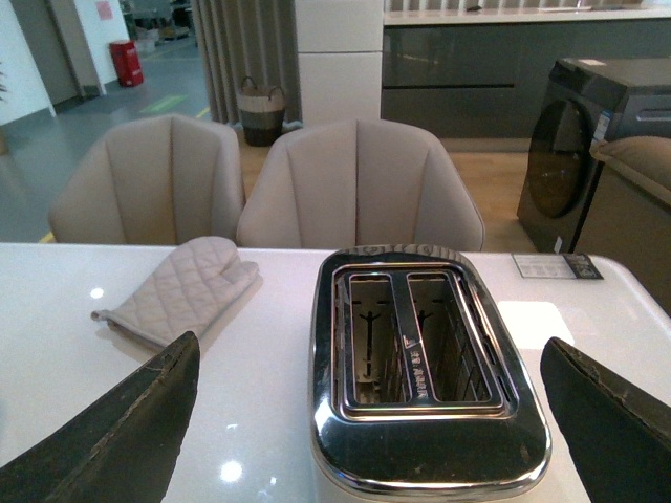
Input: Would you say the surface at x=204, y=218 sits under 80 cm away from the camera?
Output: nope
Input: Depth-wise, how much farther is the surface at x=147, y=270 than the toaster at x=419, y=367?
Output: 44 cm
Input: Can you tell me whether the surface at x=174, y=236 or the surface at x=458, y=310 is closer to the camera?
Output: the surface at x=458, y=310
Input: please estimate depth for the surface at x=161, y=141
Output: 98 cm
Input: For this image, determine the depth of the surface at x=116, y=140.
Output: 98 cm
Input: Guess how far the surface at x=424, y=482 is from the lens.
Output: 23 cm
